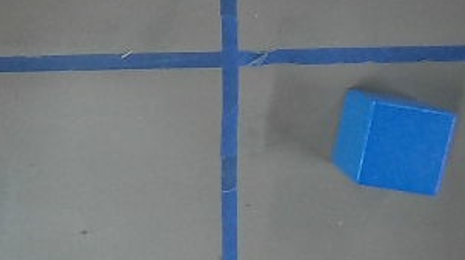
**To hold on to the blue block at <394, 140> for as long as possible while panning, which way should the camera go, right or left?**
right

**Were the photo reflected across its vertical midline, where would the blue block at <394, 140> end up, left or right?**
left

